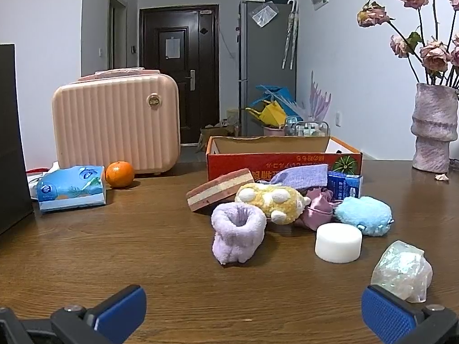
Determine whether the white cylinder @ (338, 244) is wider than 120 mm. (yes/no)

No

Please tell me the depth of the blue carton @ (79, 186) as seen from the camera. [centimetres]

57 cm

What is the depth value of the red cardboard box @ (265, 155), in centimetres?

68 cm

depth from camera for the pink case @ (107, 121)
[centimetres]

71 cm

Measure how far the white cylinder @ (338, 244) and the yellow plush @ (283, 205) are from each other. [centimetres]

10 cm

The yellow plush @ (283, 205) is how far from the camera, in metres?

0.47 m

